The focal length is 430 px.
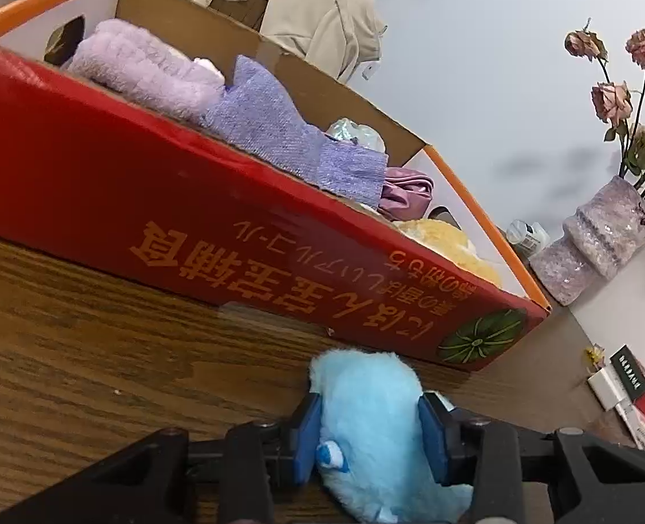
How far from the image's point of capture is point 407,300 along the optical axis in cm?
20.0

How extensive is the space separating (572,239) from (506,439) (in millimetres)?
689

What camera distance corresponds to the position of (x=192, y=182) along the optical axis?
134mm

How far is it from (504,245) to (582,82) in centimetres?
85.7

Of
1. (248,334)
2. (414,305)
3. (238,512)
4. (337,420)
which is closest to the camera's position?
(238,512)

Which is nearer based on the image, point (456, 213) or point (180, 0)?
point (180, 0)

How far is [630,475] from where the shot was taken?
0.208 ft

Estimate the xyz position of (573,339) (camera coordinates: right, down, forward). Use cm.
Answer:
(38.9, 11.5, 57.5)

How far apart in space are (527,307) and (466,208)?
12.9cm

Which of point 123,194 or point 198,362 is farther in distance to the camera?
point 198,362

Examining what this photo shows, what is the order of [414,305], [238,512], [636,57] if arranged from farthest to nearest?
[636,57]
[414,305]
[238,512]

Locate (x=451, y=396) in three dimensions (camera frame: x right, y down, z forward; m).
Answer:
(0.078, 0.082, 0.244)

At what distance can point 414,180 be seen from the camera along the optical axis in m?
0.338

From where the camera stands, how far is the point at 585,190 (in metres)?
0.773

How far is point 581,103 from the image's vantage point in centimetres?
83.6

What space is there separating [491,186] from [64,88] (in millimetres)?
1031

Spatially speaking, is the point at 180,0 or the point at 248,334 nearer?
the point at 248,334

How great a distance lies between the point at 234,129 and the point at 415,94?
134.8cm

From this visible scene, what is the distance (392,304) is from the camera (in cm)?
20.0

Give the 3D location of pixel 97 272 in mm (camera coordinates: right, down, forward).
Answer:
(-89, 2, 152)

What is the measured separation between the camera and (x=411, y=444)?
13.5cm

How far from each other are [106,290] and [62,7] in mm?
145

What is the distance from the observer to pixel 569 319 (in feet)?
2.095
